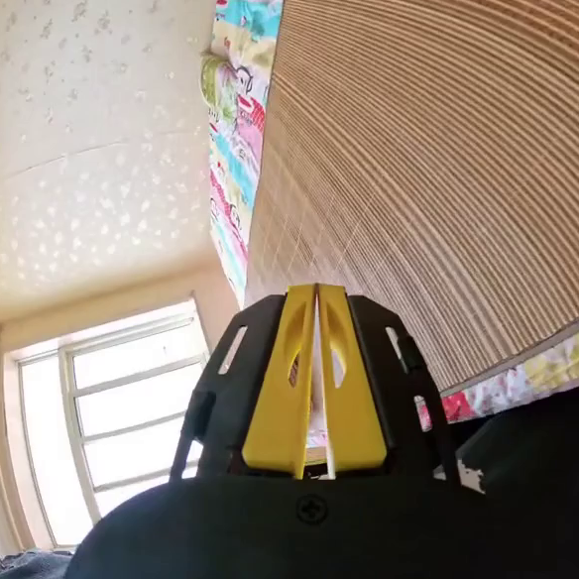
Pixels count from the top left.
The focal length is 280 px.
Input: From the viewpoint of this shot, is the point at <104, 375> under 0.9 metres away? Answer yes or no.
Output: No
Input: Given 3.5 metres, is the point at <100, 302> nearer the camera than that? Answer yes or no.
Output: Yes
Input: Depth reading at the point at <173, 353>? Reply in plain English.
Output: Approximately 2.23 metres.
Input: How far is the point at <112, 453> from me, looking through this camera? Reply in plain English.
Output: 1.77 metres or so.
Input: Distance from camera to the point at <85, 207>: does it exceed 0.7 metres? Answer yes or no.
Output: Yes
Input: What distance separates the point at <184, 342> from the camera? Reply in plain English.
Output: The camera is 2.29 metres from the point at <184, 342>.
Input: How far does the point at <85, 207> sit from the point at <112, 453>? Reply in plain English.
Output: It's about 1.85 metres.
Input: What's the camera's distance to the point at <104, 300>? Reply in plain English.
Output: Around 2.14 metres.
